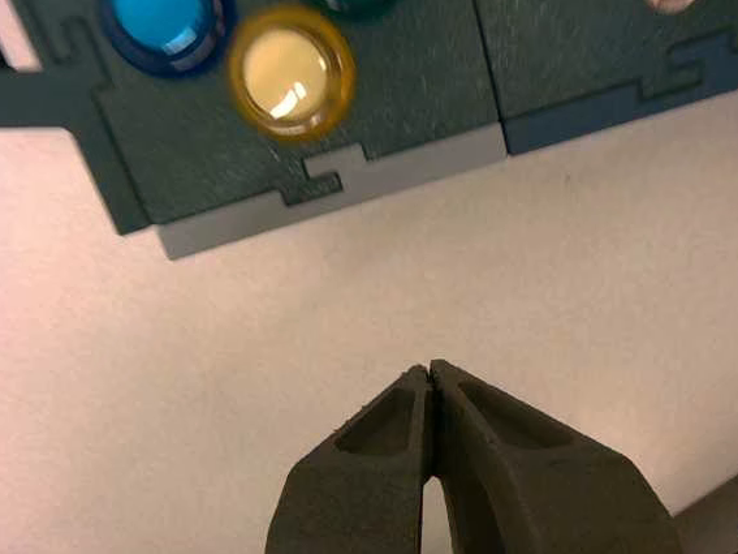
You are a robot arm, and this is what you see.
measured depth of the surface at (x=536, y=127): 15 cm
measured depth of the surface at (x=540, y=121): 15 cm
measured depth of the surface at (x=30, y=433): 28 cm
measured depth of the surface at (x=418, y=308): 26 cm
